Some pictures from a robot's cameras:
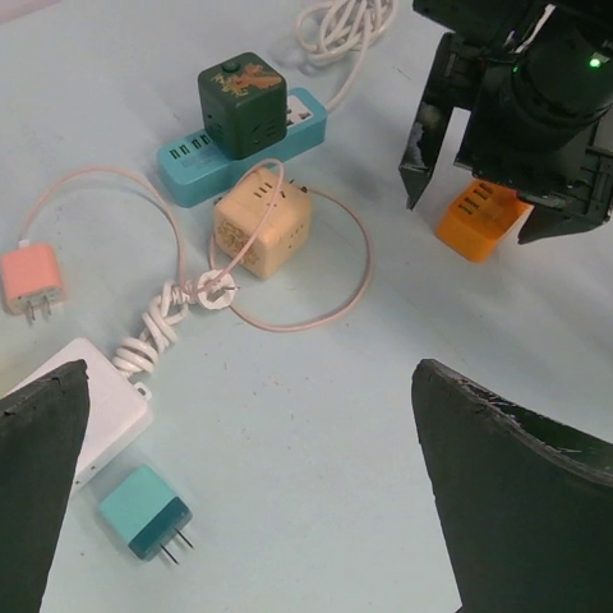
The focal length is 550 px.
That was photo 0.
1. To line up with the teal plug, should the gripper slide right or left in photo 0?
Left.
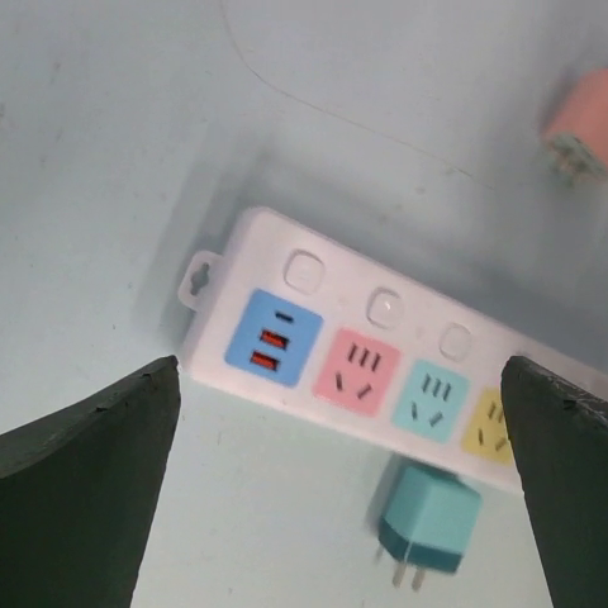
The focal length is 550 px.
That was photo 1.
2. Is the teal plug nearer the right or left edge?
Right.
